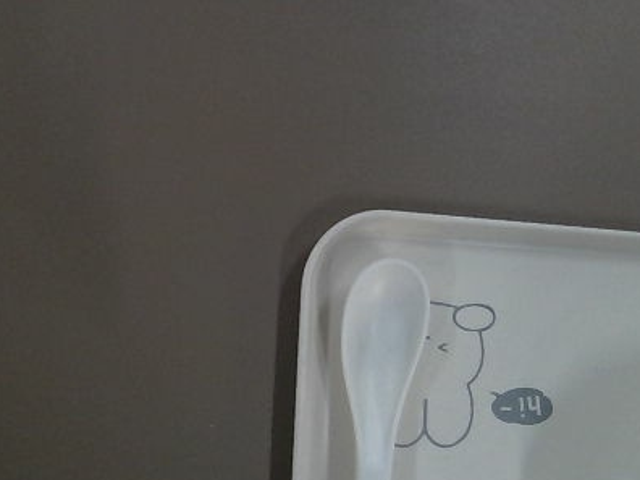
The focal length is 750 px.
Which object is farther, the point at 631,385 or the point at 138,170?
the point at 631,385

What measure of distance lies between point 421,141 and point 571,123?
7.3 centimetres

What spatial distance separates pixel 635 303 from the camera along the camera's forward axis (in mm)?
350

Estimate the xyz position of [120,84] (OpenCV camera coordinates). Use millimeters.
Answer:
(-82, -64, 310)

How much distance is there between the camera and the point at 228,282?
0.311 meters

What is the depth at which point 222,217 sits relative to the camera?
31.4 cm

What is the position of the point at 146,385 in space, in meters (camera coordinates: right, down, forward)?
(-0.071, 0.059, 0.299)

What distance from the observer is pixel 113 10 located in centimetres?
31.3

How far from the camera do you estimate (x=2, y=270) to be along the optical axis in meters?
0.292

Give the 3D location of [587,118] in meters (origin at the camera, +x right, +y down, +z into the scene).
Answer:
(0.122, -0.055, 0.356)

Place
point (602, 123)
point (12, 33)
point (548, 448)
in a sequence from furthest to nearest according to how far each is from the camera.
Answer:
point (602, 123), point (548, 448), point (12, 33)

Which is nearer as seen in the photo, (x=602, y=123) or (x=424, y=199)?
(x=424, y=199)

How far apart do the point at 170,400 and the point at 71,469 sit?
0.155 ft

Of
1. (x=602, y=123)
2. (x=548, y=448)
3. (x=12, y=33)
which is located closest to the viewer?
(x=12, y=33)

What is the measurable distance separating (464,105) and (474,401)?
0.429 feet

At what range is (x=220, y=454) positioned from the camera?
302mm

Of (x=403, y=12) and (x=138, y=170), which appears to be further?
(x=403, y=12)

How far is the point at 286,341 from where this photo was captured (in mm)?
314

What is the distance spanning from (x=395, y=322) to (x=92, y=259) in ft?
0.413

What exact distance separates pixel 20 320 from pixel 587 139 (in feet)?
0.855

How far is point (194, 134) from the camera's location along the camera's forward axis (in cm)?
31.5

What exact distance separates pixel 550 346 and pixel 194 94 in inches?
7.48

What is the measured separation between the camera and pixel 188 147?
314 mm
